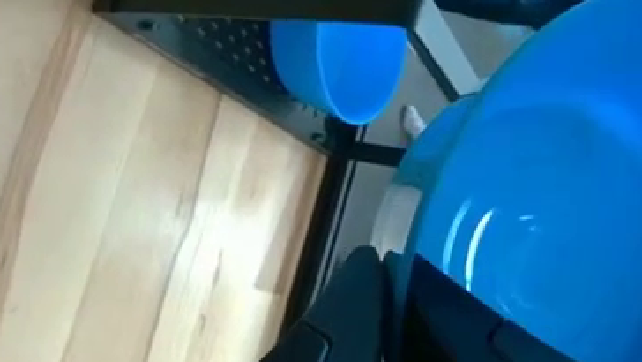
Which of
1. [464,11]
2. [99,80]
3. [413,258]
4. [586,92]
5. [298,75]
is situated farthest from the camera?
[464,11]

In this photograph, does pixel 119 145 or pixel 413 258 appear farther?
pixel 119 145

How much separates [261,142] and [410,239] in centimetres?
29.5

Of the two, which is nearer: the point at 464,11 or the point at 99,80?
the point at 99,80

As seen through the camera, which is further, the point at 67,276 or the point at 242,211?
the point at 242,211

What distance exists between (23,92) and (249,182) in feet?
0.523

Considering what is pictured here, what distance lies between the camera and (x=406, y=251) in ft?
0.295

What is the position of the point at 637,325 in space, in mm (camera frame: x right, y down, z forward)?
(85, 39, 150)

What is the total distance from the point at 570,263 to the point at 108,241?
0.220 metres

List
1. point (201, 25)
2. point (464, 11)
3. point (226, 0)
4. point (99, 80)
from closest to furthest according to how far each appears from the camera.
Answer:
point (226, 0) < point (99, 80) < point (201, 25) < point (464, 11)

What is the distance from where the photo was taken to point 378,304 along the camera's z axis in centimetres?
8.0

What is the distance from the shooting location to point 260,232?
393 millimetres

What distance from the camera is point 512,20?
7.543 ft

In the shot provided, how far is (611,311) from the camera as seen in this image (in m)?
0.150

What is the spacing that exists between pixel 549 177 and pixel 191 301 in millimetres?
256

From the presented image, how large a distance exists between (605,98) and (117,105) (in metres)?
0.221

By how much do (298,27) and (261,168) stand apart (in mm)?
98

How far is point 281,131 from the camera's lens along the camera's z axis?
39.5 centimetres

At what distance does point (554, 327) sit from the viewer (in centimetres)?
14.7

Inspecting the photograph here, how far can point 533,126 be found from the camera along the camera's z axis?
13.3 centimetres

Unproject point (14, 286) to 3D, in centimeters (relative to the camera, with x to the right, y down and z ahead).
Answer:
(-13.1, 4.5, 24.8)

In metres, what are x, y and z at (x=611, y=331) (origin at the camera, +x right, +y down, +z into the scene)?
(0.078, 0.040, 0.150)

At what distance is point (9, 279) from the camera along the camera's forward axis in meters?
0.245
